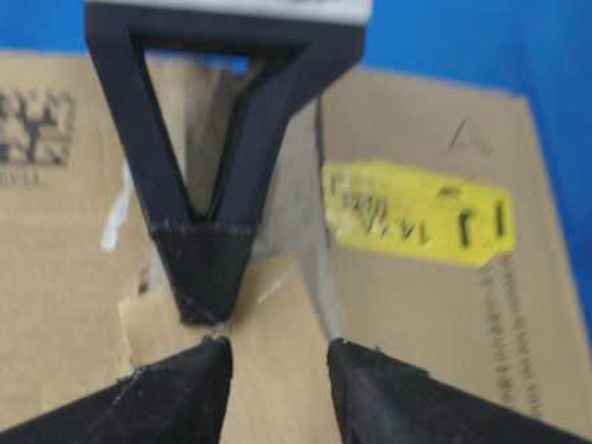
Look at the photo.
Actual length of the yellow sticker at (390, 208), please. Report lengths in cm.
About 6.2cm.

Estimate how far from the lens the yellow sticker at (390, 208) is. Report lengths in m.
Roughly 0.268m.

